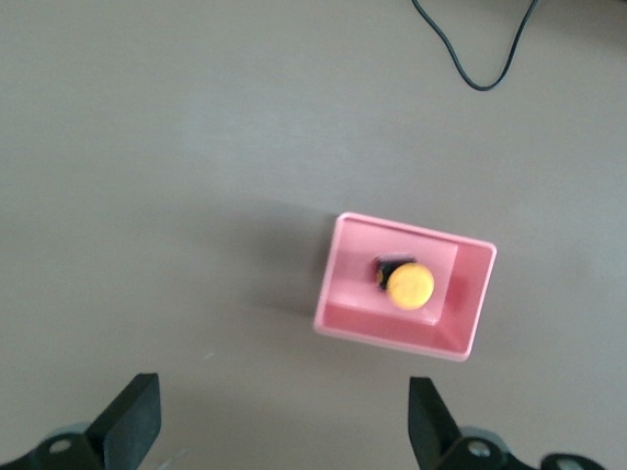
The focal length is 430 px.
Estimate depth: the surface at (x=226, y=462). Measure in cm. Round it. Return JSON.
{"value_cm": 46}

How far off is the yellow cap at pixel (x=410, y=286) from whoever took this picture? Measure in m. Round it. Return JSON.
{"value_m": 0.36}

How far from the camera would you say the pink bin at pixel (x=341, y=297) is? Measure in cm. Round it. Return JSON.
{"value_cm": 44}

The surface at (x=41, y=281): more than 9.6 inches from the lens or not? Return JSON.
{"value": true}

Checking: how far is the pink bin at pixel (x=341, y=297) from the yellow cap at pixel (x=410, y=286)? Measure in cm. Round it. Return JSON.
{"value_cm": 10}

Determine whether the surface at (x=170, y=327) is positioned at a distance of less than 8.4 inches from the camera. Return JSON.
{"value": false}

